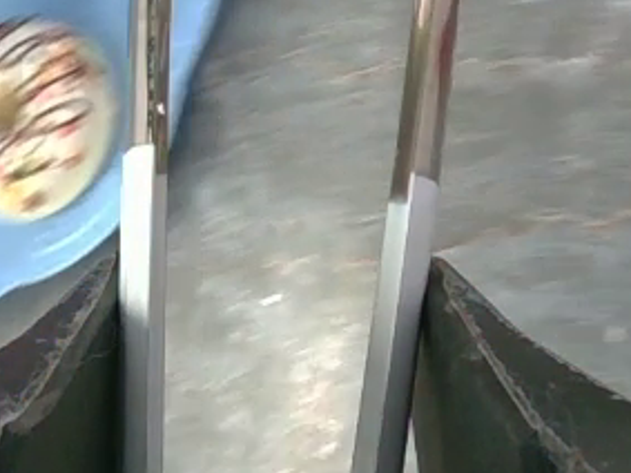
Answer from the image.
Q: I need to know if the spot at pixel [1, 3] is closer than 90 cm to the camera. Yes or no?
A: Yes.
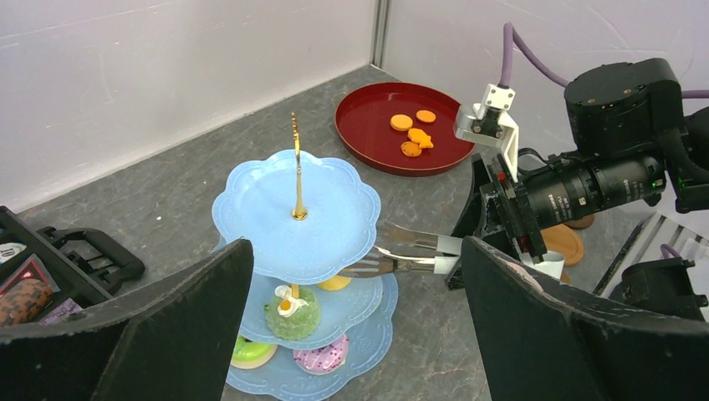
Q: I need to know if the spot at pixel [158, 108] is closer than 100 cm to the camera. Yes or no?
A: Yes.
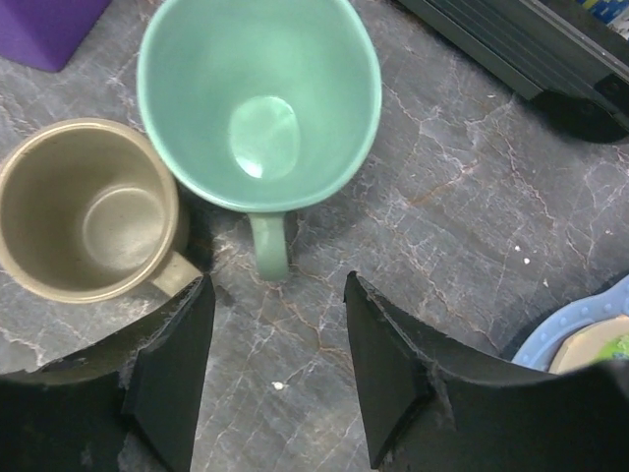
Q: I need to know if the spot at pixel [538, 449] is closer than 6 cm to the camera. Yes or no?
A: Yes.
